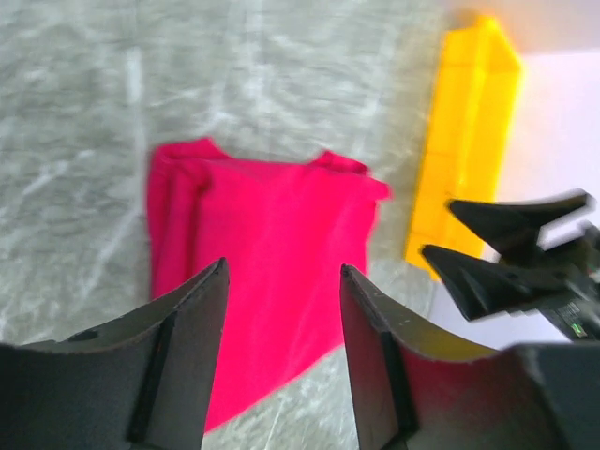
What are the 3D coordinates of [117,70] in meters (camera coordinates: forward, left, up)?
(0.212, 0.105, 0.091)

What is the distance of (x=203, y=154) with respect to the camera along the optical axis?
26.0 centimetres

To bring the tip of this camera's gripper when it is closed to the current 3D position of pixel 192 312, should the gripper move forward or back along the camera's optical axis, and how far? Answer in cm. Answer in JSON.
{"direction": "back", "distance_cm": 5.0}

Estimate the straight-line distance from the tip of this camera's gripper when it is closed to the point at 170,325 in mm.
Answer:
70

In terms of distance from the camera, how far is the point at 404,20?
0.433m

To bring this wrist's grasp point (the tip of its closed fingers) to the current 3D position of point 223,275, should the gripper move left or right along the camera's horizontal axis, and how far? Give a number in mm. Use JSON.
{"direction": "left", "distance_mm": 23}

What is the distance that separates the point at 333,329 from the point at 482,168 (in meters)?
0.471

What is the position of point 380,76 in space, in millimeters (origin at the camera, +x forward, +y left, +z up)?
(421, -94, 174)

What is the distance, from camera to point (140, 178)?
0.236 meters

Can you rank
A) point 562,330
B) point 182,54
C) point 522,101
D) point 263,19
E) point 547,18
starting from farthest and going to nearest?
1. point 522,101
2. point 547,18
3. point 562,330
4. point 263,19
5. point 182,54

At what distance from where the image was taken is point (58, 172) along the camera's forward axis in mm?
201

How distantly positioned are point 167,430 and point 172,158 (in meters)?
0.189

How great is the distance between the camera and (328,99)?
1.183 ft

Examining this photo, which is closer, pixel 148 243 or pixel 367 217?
pixel 148 243

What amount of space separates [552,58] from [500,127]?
0.135m

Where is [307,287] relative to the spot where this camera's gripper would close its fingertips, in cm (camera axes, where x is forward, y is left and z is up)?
(22.1, -1.5, -4.3)

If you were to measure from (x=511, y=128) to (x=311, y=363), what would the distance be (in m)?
0.586

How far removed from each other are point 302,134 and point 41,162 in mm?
212

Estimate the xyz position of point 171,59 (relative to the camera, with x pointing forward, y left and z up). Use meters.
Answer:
(0.234, 0.082, 0.108)

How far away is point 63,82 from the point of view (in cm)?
19.3

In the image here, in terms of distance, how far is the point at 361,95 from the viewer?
0.400 metres

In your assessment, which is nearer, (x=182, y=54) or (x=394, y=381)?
(x=394, y=381)

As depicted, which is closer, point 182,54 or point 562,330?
point 182,54

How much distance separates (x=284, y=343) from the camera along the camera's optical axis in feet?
1.135

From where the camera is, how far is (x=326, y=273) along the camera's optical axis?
39.0cm

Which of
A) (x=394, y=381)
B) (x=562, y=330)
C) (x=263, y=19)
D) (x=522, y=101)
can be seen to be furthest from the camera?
(x=522, y=101)

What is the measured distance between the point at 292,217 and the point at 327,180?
0.203ft
